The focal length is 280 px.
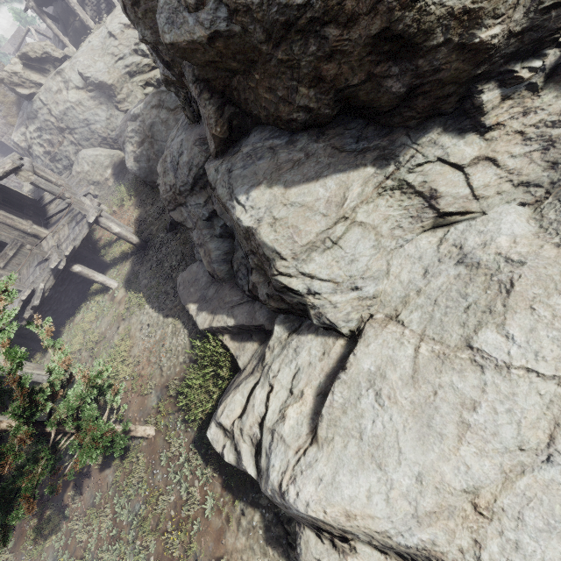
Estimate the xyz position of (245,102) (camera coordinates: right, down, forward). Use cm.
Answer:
(-63, -321, 507)

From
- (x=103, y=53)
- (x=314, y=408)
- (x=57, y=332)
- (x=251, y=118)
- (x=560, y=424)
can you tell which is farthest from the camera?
(x=103, y=53)

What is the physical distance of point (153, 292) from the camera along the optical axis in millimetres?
10844

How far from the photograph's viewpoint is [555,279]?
3.24 metres

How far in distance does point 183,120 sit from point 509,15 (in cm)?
804

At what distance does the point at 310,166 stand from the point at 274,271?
1853 millimetres

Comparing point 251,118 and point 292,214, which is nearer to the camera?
point 292,214

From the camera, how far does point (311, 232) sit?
4.47 meters

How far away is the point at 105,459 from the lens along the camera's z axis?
8.12 m

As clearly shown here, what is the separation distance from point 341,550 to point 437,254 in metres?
4.33

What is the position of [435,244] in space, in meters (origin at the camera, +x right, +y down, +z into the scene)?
(2.37, -0.56, 4.30)

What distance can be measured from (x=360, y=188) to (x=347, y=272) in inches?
53.1

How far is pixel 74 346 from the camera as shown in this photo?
39.4 ft

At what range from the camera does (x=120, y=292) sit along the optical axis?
1232 cm

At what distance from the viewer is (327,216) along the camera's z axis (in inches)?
176

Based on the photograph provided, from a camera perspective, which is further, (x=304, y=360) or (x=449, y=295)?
(x=304, y=360)

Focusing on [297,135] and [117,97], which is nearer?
[297,135]

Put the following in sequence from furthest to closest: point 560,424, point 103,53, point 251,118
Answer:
point 103,53, point 251,118, point 560,424

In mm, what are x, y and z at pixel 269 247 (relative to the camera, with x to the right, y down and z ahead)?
(-184, -553, 4715)

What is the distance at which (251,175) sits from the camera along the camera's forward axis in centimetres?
497

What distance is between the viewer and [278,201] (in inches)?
183

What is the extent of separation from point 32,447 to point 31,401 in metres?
8.45

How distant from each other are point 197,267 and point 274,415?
5.59 meters
